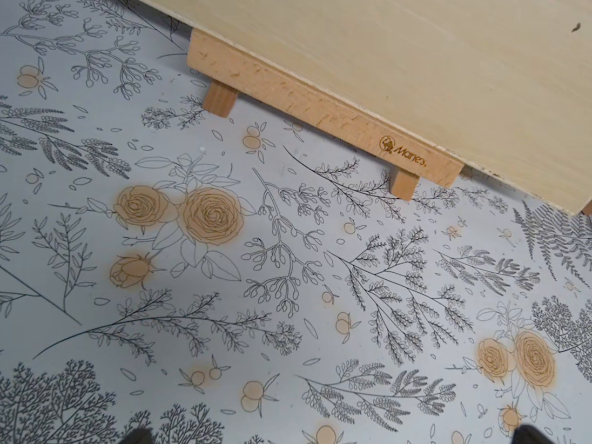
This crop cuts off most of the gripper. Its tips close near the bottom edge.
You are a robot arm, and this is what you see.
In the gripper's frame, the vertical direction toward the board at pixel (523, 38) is up.
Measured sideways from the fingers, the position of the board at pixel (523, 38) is 11.9 cm right.
